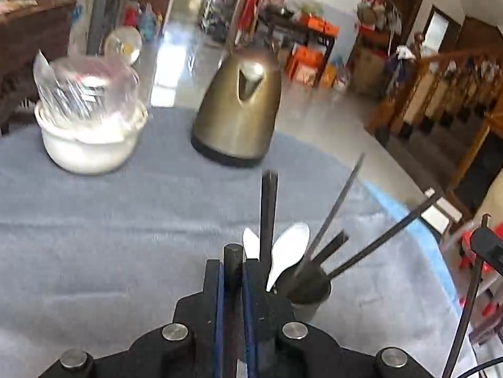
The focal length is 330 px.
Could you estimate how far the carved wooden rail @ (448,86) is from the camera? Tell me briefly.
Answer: The camera is 2.77 metres from the carved wooden rail @ (448,86).
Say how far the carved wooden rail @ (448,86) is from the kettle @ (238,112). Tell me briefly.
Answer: They're about 3.36 metres apart.
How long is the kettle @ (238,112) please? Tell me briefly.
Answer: Somewhere around 0.23 metres.
